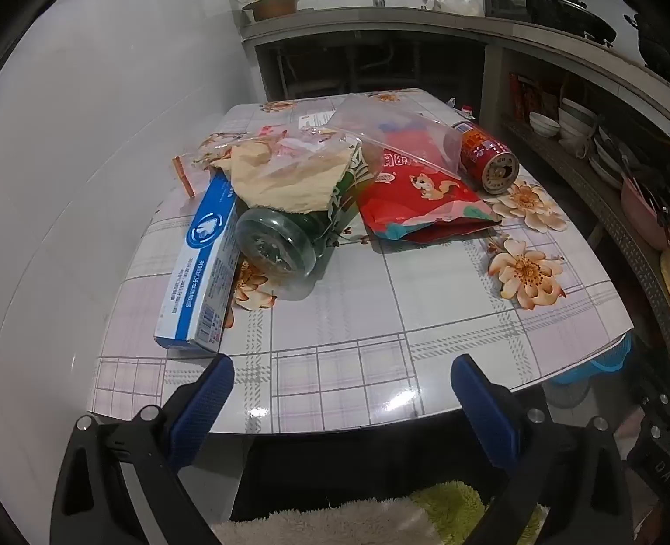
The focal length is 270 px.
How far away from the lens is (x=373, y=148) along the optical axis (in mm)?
251

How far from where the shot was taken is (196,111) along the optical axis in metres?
0.49

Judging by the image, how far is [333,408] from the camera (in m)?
0.16

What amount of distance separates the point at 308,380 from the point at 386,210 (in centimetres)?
18.0

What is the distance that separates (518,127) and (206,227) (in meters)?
1.10

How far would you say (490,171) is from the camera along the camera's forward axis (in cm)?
25.1

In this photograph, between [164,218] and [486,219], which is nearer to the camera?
[486,219]

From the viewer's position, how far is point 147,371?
0.595 ft

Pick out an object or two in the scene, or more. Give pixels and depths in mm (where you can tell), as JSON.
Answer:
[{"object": "clear zip bag", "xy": [397, 129]}, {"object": "flowered table", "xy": [426, 339], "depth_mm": 181}, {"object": "red snack bag", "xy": [421, 195], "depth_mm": 282}, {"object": "crumpled tan wrapper", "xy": [290, 172], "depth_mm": 199}, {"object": "blue-white box", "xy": [203, 261], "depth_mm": 193}]

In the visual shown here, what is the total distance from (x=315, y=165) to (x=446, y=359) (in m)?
0.18

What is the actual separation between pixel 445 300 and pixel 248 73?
1.18 metres

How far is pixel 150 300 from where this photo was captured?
0.753ft

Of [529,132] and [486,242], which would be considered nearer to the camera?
[486,242]

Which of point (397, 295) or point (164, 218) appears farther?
point (164, 218)

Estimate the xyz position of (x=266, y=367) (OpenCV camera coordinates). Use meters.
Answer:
(-0.050, 0.068, 0.181)

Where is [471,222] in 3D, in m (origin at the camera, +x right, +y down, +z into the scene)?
(0.131, -0.049, 0.232)

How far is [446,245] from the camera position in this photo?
9.27 inches

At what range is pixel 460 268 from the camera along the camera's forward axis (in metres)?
0.22
